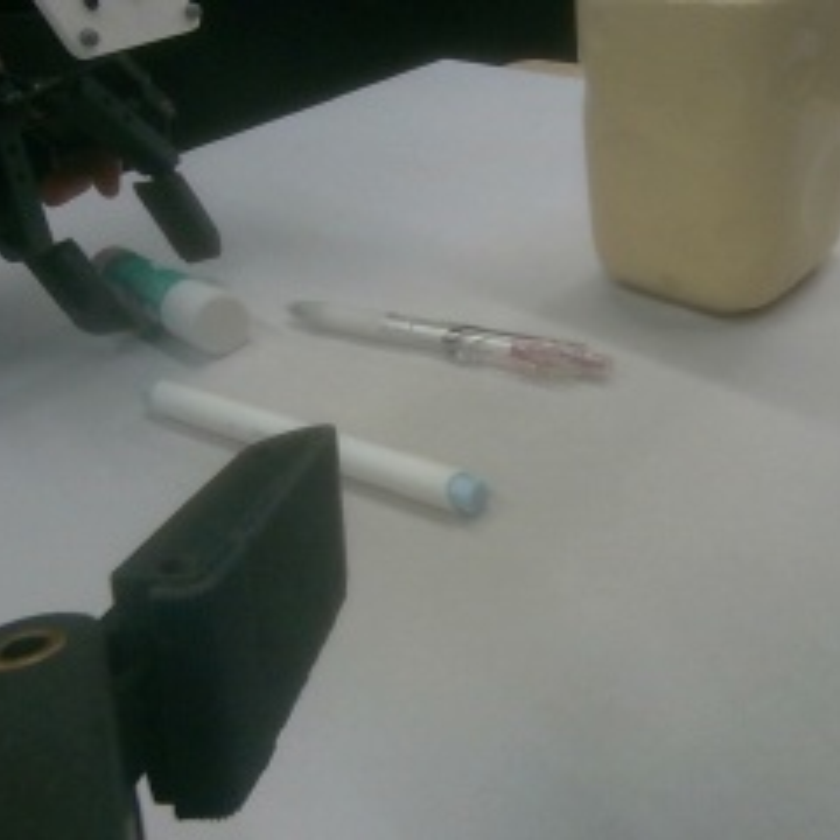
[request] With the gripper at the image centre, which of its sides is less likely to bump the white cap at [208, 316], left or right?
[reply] right
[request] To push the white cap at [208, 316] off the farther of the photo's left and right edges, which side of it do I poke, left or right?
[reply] left
